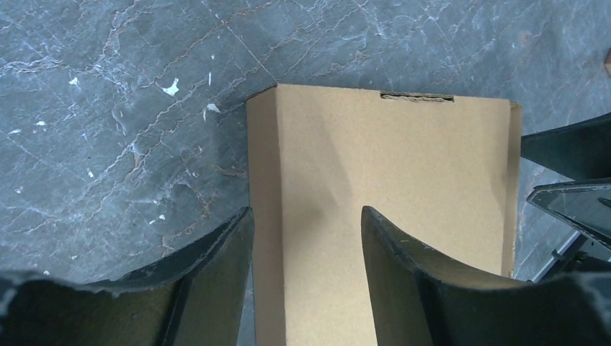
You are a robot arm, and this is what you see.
Which sits in front relative to the camera, the spot at pixel (x=520, y=92) or the spot at pixel (x=573, y=249)?
the spot at pixel (x=520, y=92)
The spot at pixel (x=341, y=132) — depth in millimetres? A rough figure will do. Say it as you would aloud.
one hundred sixty-three millimetres
Report the depth value at the spot at pixel (x=468, y=31). Give it in millimetres. A rough figure will do. Say it as you would aloud.
two hundred eighty-six millimetres
Tell me how far into the scene the spot at pixel (x=586, y=331) sits, measured from the camera. Give it in millimetres. A rough figure will do. Say it as you would aloud.
thirty-two millimetres
How far away does the spot at pixel (x=109, y=101) sit from the point where this was shot in millimetres? A rough figure will do. Say it as you would aloud.
one hundred sixty-six millimetres
Quick one: depth of the spot at pixel (x=556, y=256) in millimetres? A rough figure will do. Say it as you would aloud.
three hundred ninety-nine millimetres
how far away is the spot at pixel (x=341, y=132) from the spot at pixel (x=468, y=31)
Give it in millimetres. A rough figure will do. Say it as you would aloud.
two hundred eleven millimetres
Distance, the spot at pixel (x=573, y=249) to the spot at pixel (x=109, y=101) in millimetres? A rough figure will do. Say it as you would aloud.
five hundred thirty-eight millimetres
